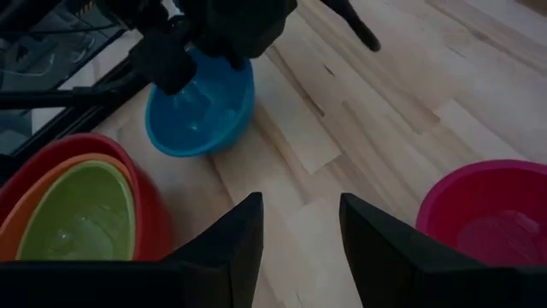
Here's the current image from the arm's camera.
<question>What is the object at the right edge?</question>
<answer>It is a pink bowl.</answer>
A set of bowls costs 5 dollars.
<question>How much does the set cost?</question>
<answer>The set costs 5 dollars.</answer>
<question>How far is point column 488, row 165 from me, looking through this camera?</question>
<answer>20 cm.</answer>
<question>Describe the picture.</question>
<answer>Several colorful bowls, some nested together, sit on a light wooden surface with black gripper parts in view.</answer>
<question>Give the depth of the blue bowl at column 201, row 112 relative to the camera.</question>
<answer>37 cm.</answer>
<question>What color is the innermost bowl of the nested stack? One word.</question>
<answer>Green</answer>
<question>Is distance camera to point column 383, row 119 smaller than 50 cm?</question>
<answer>Yes.</answer>
